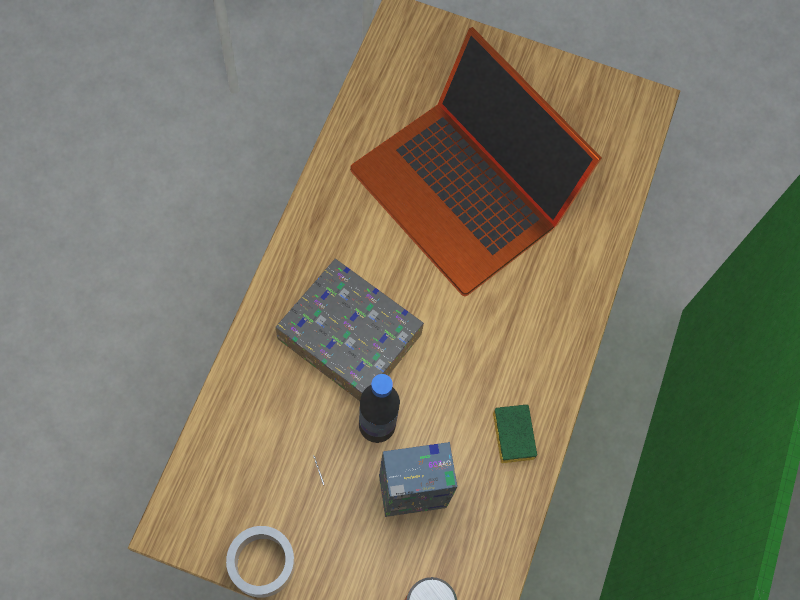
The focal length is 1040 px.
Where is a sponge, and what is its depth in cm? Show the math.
Location: (514, 433)
Opposite edges: (510, 406), (519, 460)
Size in the image = √((519 − 510)² + (460 − 406)²) = 55 px
Actual size ≈ 8.8 cm
Depth = focal length × actual size ÷ size in the image = 1040 × 8.8 ÷ 55 = 166.4 cm
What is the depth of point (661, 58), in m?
3.072
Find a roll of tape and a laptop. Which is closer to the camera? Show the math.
Roll of tape: pixel (244, 541), depth ≈ 156.9 cm
Laptop: pixel (479, 169), depth ≈ 185.2 cm
Depths: 156.9 < 185.2
Answer: roll of tape
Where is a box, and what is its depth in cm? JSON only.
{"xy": [417, 479], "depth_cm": 148.2}
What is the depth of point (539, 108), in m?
1.702
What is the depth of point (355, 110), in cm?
189.7
